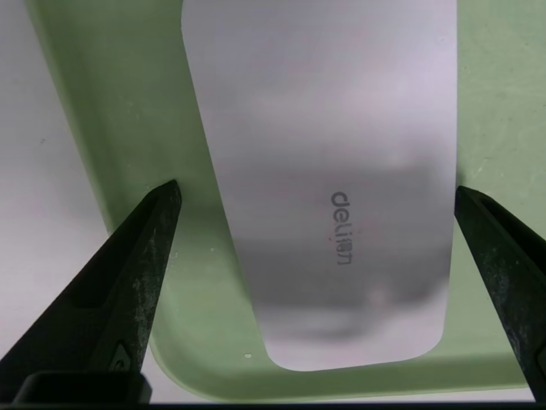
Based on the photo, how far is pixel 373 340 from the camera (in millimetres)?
120

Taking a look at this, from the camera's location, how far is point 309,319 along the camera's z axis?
11.4cm

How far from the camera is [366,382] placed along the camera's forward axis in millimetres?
162

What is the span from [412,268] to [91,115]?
0.107 meters

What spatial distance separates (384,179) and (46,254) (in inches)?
5.11

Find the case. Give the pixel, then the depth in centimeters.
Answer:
(322, 142), 8.7 centimeters

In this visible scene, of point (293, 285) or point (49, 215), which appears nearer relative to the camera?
point (293, 285)

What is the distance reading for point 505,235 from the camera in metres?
0.090

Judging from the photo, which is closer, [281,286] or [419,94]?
[419,94]

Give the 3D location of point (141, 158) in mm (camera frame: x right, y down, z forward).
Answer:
(-43, -15, 122)

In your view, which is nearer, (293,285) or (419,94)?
(419,94)

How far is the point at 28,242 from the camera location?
142 millimetres

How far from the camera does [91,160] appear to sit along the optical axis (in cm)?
12.2

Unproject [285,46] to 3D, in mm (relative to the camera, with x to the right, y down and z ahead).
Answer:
(3, -35, 80)

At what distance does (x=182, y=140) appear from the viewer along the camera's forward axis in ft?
0.389

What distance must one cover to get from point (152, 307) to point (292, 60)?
0.232 feet

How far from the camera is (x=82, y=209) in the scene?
0.441 feet

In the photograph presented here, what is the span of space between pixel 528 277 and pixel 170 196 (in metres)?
0.099
